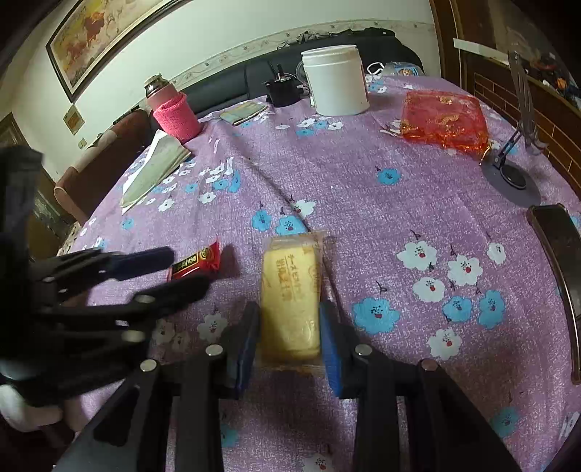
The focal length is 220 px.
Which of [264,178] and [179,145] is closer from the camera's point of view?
[264,178]

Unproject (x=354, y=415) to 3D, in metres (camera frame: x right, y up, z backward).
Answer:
(0.034, -0.083, -0.086)

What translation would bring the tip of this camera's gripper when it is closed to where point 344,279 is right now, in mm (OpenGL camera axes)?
(35, 18, -6)

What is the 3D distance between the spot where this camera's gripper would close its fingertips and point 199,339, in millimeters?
69

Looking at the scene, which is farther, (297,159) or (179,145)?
(179,145)

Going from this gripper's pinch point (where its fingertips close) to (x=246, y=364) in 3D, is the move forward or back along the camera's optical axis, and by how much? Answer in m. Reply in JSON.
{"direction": "back", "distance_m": 0.052}

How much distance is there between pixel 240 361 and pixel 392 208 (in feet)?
0.477

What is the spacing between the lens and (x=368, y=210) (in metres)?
0.160

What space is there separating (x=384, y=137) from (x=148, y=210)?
12.63 inches

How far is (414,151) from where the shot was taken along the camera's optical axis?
183 millimetres

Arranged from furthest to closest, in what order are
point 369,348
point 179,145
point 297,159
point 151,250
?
point 179,145, point 297,159, point 151,250, point 369,348

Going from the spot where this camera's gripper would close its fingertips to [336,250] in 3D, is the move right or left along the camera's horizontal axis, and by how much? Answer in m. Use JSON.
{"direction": "right", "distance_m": 0.032}

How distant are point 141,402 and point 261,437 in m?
0.079

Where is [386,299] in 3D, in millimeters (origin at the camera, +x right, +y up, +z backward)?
(58, -29, -118)

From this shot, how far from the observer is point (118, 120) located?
113.0 cm

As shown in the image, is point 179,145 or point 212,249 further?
point 179,145

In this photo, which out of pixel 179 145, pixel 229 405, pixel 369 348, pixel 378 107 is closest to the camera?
pixel 369 348

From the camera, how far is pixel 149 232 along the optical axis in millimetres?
237

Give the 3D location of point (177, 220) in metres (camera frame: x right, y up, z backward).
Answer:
(-0.122, 0.033, -0.228)

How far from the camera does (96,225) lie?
33.9 centimetres

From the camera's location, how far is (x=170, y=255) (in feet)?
0.535

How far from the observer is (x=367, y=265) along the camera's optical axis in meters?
0.135

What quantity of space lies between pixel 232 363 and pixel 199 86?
1595 millimetres

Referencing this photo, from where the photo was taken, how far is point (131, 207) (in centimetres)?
31.0

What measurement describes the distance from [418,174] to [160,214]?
292 mm

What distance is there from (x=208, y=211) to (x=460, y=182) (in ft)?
0.804

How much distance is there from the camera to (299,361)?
10.7cm
